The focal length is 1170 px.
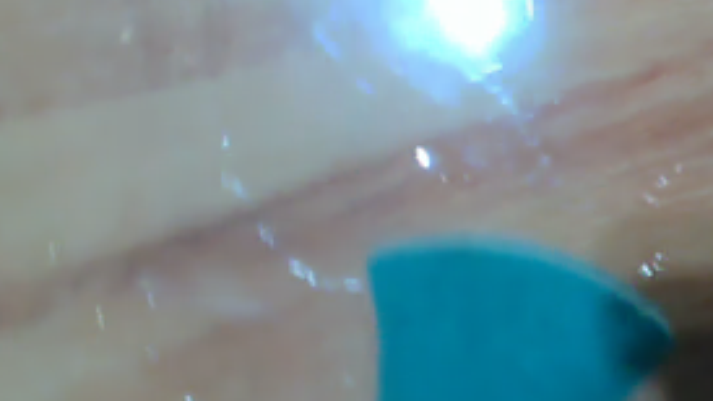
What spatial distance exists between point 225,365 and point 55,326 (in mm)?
45

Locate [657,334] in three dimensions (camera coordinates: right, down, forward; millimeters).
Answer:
(79, 36, 305)

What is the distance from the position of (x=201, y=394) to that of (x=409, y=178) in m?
0.080

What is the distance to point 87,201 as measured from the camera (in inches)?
12.72

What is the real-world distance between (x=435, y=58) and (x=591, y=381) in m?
0.095

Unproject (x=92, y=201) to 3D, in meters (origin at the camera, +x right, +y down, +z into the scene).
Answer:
(-0.068, 0.001, 0.323)

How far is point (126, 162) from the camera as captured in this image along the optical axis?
0.321 metres

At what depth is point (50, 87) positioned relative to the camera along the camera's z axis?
1.056 ft

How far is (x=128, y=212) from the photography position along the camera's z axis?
12.67 inches

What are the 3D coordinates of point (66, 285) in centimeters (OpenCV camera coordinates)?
(-7.5, 2.2, 32.6)

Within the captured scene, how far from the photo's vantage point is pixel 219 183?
31.8cm

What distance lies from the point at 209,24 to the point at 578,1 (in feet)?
0.312

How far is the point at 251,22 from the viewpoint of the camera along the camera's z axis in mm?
313

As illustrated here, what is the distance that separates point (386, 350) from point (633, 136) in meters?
0.087

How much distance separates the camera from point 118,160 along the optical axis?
321 millimetres

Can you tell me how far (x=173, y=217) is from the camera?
32.0cm

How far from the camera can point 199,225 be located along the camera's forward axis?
0.319 m
